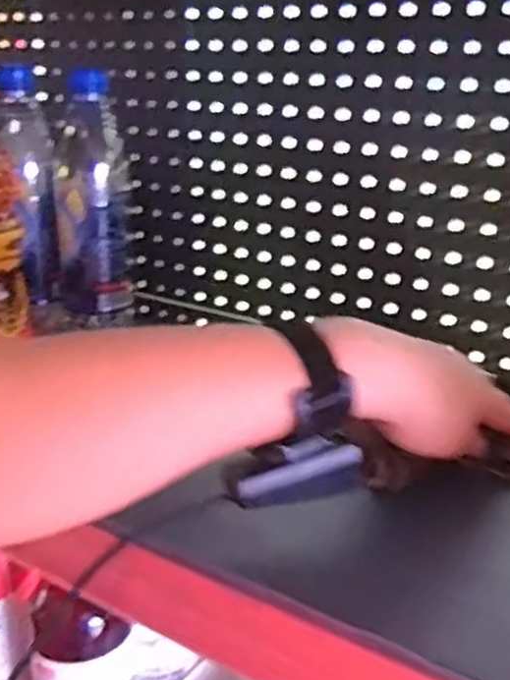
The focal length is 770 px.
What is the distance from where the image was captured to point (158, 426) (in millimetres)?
317

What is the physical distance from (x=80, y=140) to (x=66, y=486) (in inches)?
16.61

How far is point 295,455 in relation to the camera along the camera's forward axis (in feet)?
1.312

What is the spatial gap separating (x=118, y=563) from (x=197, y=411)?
11.9 cm

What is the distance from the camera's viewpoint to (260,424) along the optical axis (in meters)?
0.354

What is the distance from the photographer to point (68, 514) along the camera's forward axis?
1.014ft

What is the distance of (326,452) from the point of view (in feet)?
1.331

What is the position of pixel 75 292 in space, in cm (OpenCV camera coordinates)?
(-15.8, -4.4, 69.8)

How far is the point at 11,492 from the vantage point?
0.286 metres

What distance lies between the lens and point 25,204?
66.9 cm

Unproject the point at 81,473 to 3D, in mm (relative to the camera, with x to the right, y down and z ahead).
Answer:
(-65, 50, 300)

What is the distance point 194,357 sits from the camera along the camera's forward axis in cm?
33.6

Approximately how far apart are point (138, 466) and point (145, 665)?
1.349 feet

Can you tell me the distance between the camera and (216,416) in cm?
33.8

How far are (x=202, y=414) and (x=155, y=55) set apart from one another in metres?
0.456

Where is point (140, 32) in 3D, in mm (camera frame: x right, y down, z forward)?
(-100, -273, 684)
